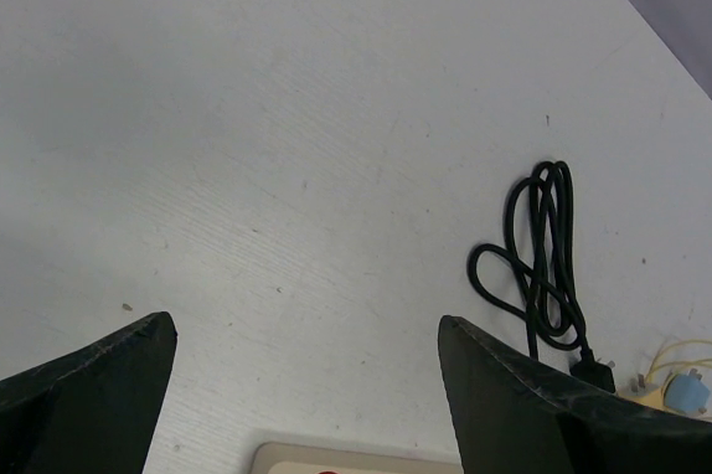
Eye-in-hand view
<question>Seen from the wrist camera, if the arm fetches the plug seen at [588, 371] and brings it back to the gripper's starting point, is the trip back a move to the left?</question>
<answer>yes</answer>
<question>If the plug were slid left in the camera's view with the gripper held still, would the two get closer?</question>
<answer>yes</answer>
